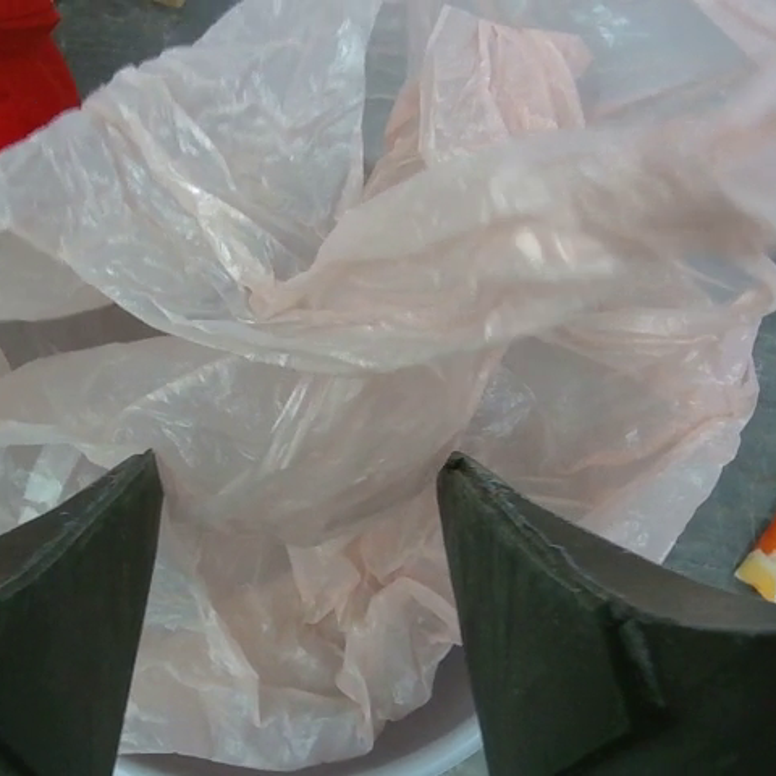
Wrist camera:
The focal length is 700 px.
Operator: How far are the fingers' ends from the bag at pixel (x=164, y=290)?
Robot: about 47 millimeters
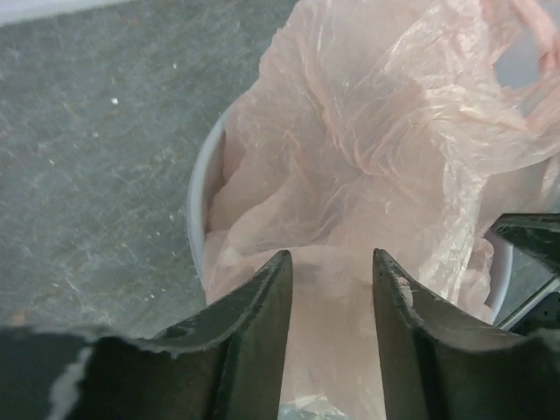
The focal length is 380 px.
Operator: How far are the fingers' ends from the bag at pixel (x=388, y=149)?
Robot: about 59 millimeters
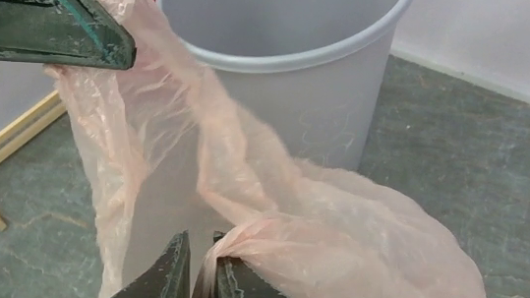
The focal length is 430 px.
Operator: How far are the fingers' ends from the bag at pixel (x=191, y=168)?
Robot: about 53 millimeters
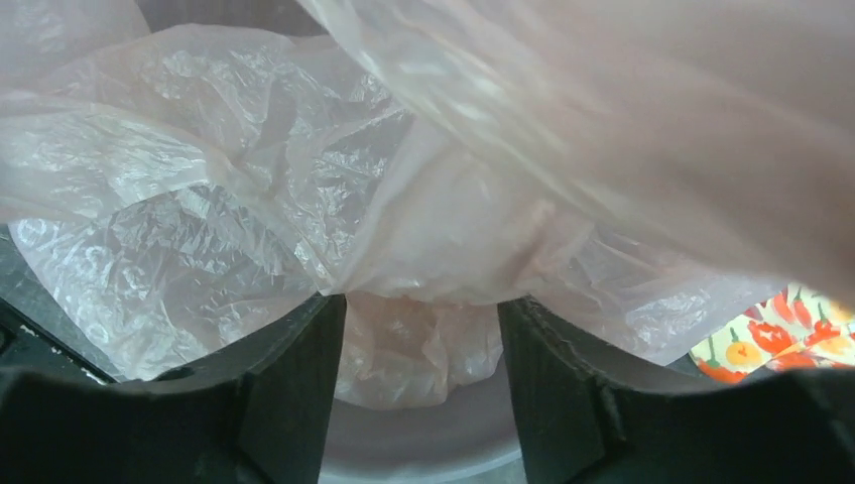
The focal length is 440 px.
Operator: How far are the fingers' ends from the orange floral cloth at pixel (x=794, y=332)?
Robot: about 434 millimeters
